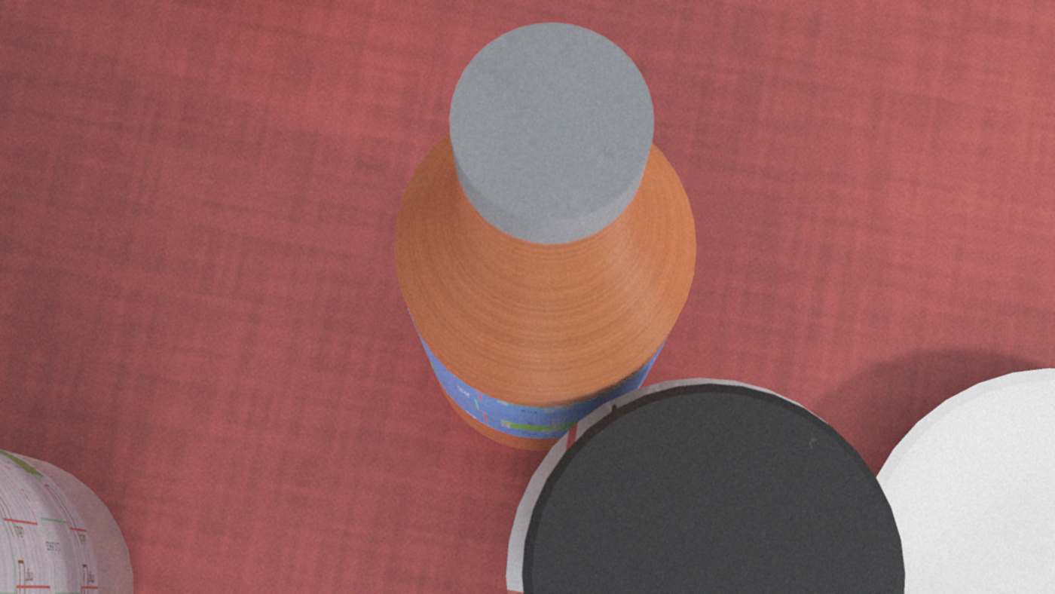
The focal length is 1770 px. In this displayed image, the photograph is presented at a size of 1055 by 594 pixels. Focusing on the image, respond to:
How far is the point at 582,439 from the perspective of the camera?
34.8 cm

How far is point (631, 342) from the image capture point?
1.107ft

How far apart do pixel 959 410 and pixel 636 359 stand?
149 mm

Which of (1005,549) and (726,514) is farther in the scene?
(1005,549)

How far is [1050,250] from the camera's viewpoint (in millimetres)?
491

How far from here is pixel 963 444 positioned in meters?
0.470

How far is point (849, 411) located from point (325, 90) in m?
0.171

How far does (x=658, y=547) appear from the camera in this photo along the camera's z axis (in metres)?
0.344

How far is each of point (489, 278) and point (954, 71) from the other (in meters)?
0.234

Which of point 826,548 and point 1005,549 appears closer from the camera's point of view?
point 826,548

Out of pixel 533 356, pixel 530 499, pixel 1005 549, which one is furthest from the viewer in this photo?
pixel 1005 549

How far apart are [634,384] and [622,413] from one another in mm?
50

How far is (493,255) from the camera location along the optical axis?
29.6 cm

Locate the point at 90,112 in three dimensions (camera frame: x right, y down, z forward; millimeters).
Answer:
(-123, -52, 497)

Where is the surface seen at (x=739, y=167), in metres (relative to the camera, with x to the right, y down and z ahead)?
(0.059, -0.036, 0.494)

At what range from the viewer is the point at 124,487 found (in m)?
0.480

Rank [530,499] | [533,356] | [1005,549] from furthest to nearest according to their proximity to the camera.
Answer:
1. [1005,549]
2. [530,499]
3. [533,356]

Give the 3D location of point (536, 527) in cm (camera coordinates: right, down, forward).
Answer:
(0.2, 4.5, 34.5)

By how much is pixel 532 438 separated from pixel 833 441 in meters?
0.113

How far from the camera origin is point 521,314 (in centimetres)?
31.8

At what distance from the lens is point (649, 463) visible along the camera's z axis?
34.6cm

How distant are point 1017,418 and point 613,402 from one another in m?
0.153
